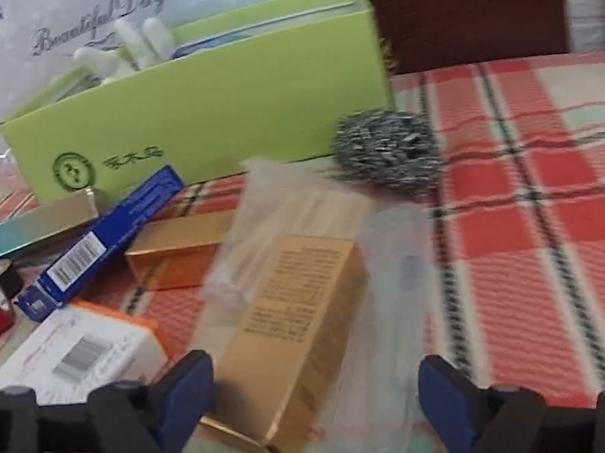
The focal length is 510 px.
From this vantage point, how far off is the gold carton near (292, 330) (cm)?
Roughly 16.1 cm.
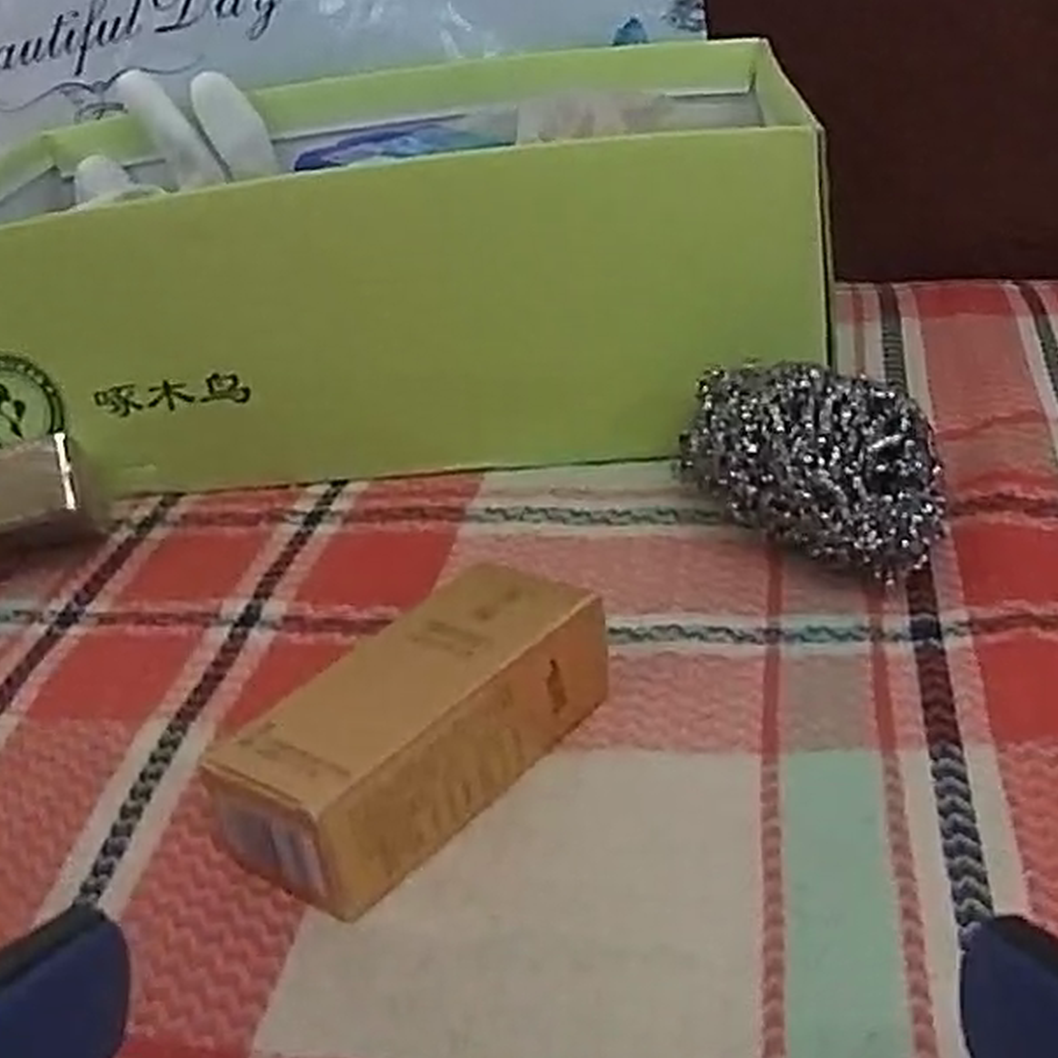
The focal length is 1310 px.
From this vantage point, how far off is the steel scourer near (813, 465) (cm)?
Roughly 28.1 cm.
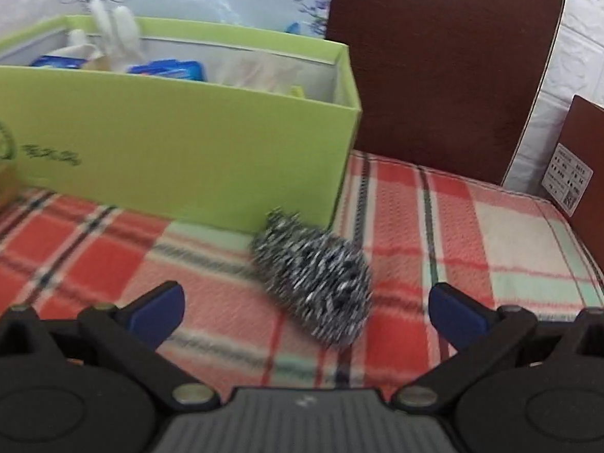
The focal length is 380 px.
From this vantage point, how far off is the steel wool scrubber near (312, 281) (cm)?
Roughly 16.3 cm.
